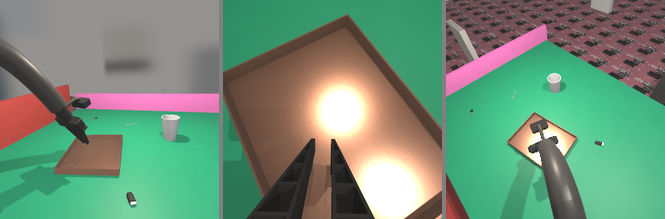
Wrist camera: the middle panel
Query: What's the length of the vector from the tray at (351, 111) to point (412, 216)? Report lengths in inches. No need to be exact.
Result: 6
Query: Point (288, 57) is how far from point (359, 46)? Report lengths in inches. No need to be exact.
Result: 5
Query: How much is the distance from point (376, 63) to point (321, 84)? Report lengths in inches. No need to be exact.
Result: 4
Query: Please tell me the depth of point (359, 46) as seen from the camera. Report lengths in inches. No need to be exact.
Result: 10
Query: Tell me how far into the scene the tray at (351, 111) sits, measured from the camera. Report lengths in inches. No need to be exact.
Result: 9
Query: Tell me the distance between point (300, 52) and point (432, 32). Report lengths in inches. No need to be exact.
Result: 9
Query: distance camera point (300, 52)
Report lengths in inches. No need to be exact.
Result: 10
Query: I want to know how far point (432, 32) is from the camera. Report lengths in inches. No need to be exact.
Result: 10
